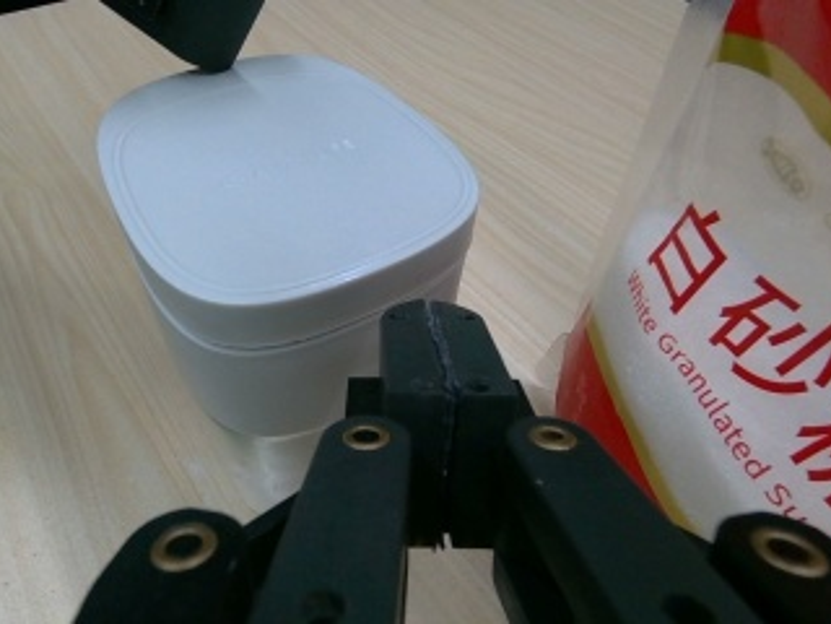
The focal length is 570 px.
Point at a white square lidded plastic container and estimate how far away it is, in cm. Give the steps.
Position in the image: (284, 196)
Edge pixels: (149, 291), (466, 161)
Size in pixels = √((466 - 149)² + (291 - 161)²) = 343 px
True size ≈ 7.4 cm
Depth = focal length × true size / size in pixels = 570 × 7.4 / 343 = 12.3 cm
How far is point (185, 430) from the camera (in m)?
0.208
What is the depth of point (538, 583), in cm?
6.5
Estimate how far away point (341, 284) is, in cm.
10.8
